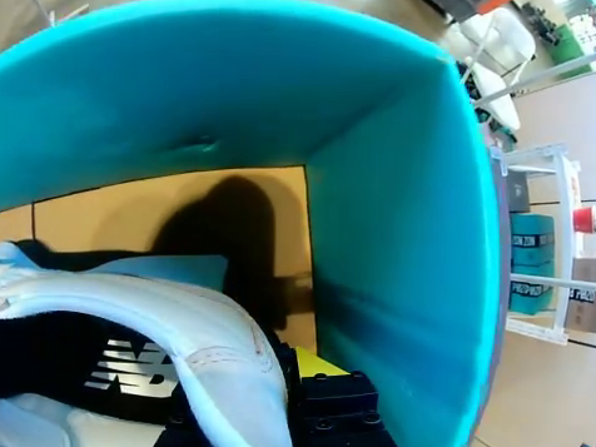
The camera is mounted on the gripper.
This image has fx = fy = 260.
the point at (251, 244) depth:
6.8 inches
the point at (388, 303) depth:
4.2 inches
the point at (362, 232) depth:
4.9 inches
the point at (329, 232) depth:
6.2 inches
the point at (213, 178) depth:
6.6 inches
